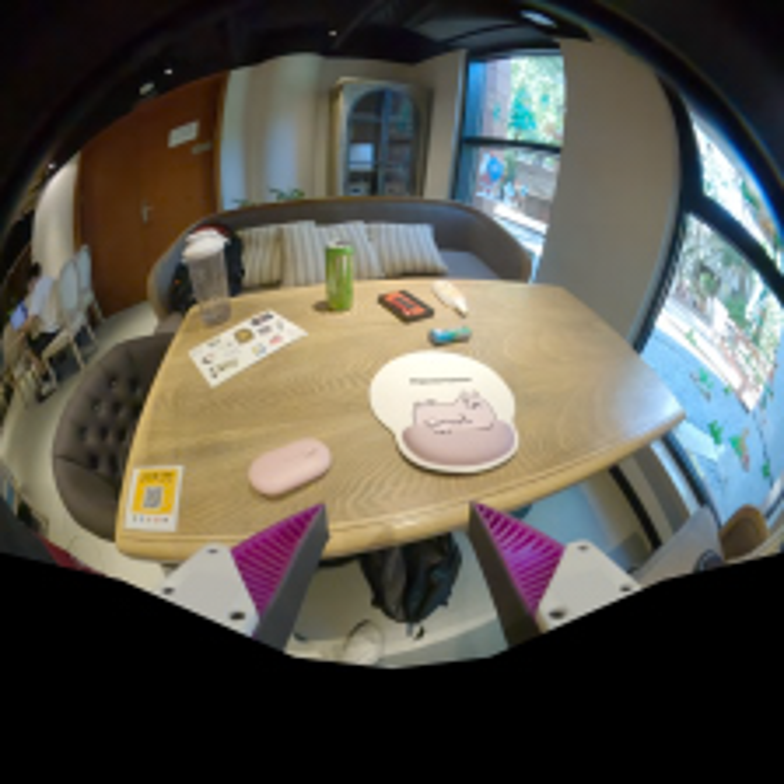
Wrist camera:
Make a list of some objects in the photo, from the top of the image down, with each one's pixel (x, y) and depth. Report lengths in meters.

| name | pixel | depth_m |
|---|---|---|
| striped pillow | [260, 246] | 1.290 |
| striped pillow | [404, 250] | 1.350 |
| striped pillow | [302, 250] | 1.238 |
| clear plastic cup | [204, 253] | 0.472 |
| green can | [337, 257] | 0.556 |
| white plastic tube | [442, 288] | 0.726 |
| black backpack | [180, 299] | 1.068 |
| black and red box | [404, 306] | 0.645 |
| blue cylindrical object | [442, 337] | 0.560 |
| cat mouse pad | [442, 411] | 0.440 |
| pink oval case | [288, 467] | 0.342 |
| yellow QR code card | [155, 495] | 0.296 |
| black backpack | [407, 582] | 0.723 |

